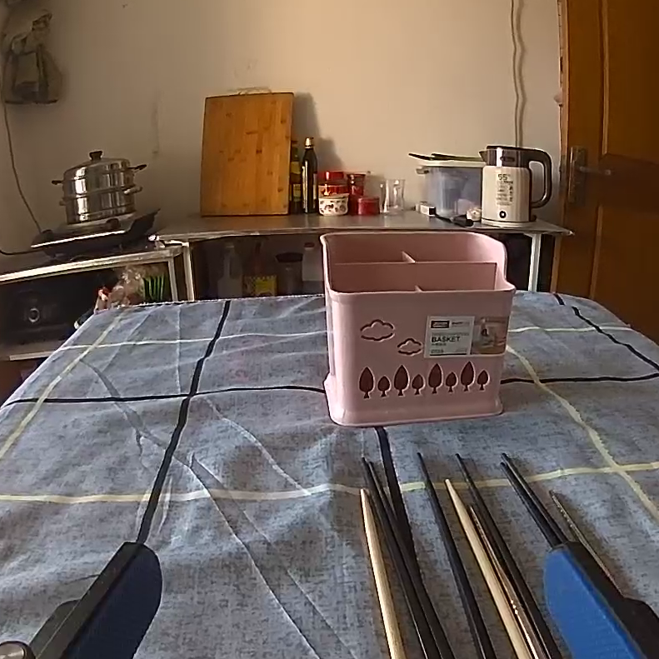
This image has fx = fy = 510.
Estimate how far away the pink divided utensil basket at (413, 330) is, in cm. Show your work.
Real size ≈ 14.4 cm
Opposite edges: (327, 329), (508, 325)
Size in pixels = sqrt((508 - 327)^2 + (329 - 325)^2) = 181 px
Depth = focal length * real size / size in pixels = 510 * 14.4 / 181 = 40.6 cm
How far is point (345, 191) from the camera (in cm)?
162.5
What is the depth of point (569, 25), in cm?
115.7
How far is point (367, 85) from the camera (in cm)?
153.8
